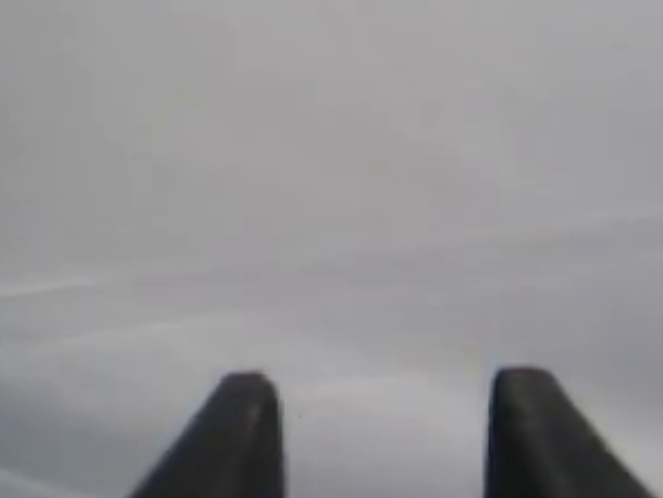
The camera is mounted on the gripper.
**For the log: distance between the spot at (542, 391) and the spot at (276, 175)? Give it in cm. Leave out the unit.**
40.6

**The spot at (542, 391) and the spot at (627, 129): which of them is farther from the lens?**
spot at (627, 129)

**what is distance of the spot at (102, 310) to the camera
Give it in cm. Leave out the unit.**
57.7

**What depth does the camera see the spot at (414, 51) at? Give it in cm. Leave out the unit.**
46.2

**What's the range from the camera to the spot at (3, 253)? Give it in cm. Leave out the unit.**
56.4

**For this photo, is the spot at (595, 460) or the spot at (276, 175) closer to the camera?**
spot at (595, 460)

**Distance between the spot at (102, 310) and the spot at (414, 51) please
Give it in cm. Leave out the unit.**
21.9

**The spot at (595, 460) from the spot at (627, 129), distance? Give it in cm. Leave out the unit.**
39.2

